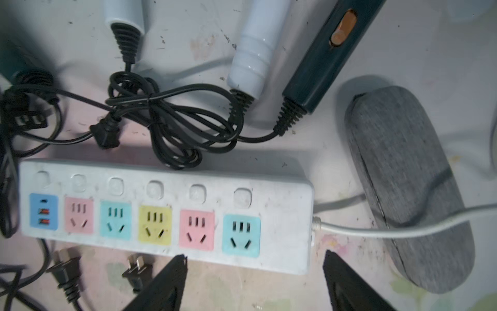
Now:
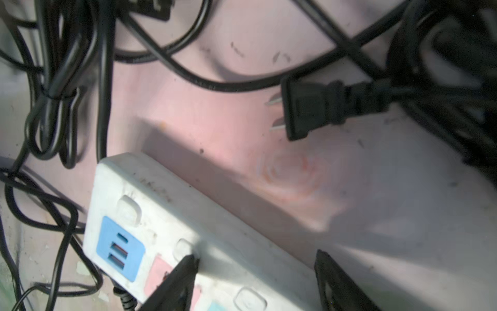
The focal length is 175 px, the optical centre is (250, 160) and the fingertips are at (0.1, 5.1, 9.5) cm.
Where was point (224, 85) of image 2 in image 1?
[78, 139]
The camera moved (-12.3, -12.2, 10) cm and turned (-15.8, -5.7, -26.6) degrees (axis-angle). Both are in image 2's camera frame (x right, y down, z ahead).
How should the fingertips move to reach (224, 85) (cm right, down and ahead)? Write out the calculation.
Same point in image 1: (78, 139)
Lens distortion: small
With the camera's turn undone = (78, 139) rotated by (15.8, 5.7, 26.6) degrees = (128, 15)
Shift in x = 128 − 224 = -96 px
Pixels from centre = 128 − 250 = -122 px
Depth = (focal length × move right − pixels from centre × move ahead) / shift = (175 × (-12.3) − (-122) × 10) / (-96) = (-2152.5 − (-1220)) / (-96) = -932.5 / (-96) = 9.7 cm
Right of the camera ≈ -1.5 cm
Down from the camera ≈ -3.9 cm
Offset = (right, down, depth) − fingertips = (-1.5, -3.9, 9.7) − (0.1, 5.1, 9.5) = (-1.6, -9.0, 0.2) cm
Between the fingers? no
